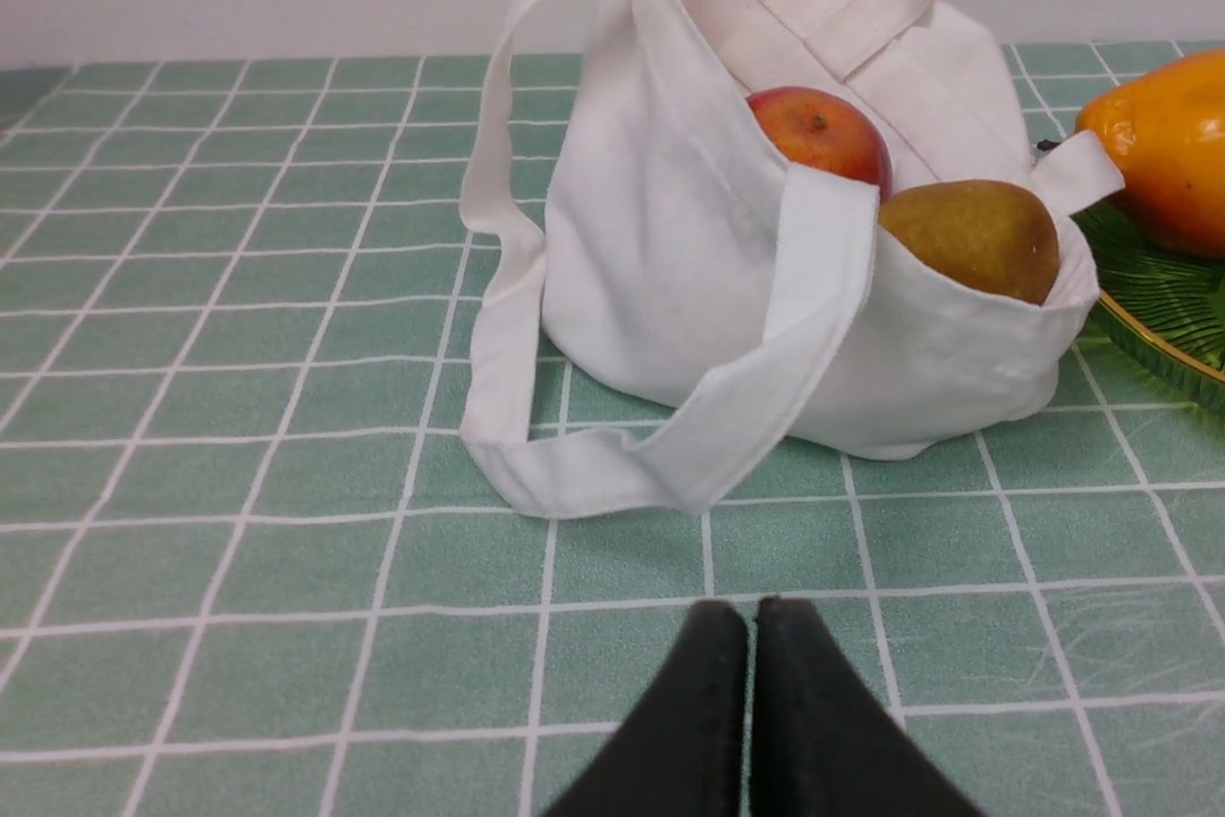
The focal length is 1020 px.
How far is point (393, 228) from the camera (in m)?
0.440
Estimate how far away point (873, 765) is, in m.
0.080
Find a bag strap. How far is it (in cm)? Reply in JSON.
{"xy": [592, 472], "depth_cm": 28.1}
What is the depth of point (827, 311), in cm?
23.1
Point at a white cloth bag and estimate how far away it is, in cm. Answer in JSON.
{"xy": [712, 276], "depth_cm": 31.0}
